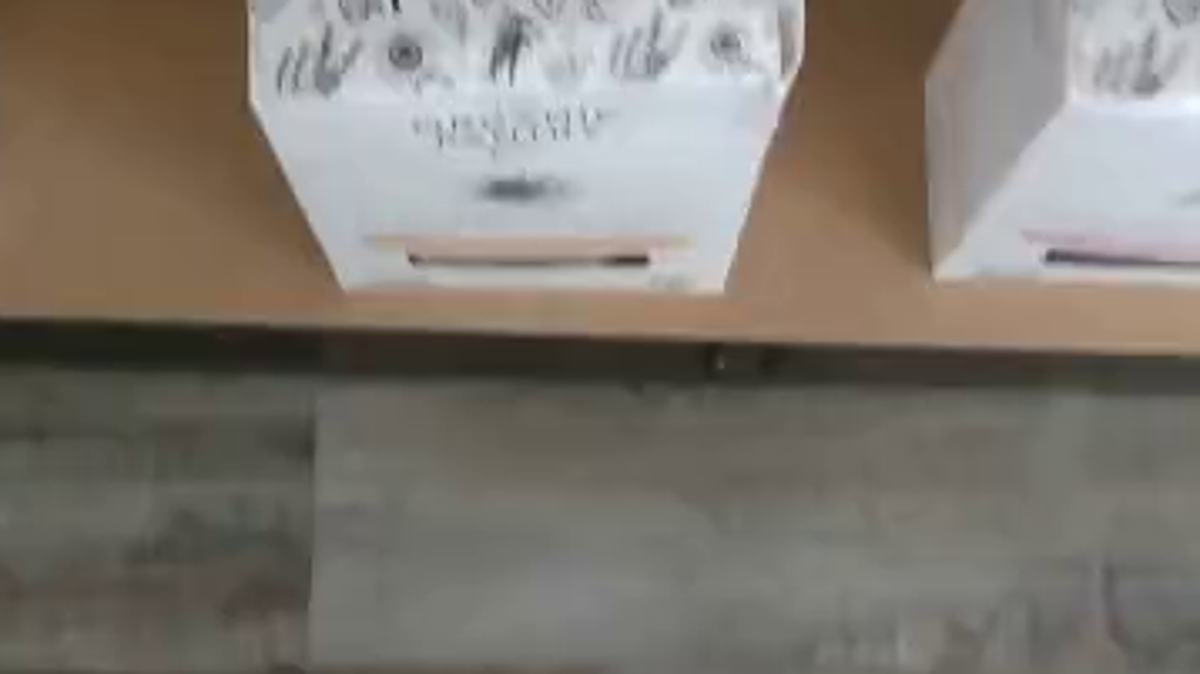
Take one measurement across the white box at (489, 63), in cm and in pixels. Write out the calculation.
Actual size ~ 12.2 cm
Edges: (253, 63), (799, 63)
Apparent size = 799 - 253 = 546 px
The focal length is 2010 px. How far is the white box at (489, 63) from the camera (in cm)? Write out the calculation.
Depth = focal length * actual size / apparent size = 2010 * 12.2 / 546 = 44.9 cm
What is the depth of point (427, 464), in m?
0.688
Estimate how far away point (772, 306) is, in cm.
62.2
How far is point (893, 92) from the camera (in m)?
0.634
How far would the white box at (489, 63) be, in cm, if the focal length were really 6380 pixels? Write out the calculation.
Depth = focal length * actual size / apparent size = 6380 * 12.2 / 546 = 142.6 cm
